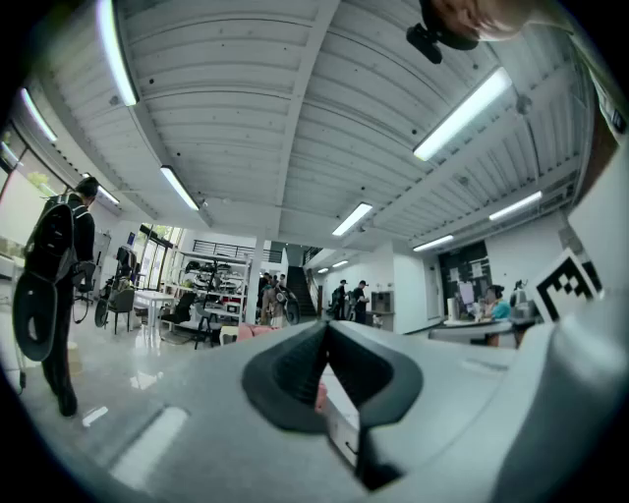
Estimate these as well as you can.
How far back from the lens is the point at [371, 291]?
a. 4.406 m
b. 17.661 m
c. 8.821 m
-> a. 4.406 m
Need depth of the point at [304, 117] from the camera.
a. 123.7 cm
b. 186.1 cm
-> a. 123.7 cm
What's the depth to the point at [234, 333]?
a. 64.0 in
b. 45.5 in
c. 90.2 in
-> c. 90.2 in
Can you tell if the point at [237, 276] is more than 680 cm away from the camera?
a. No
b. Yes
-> a. No
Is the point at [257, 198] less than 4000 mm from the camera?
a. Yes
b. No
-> a. Yes
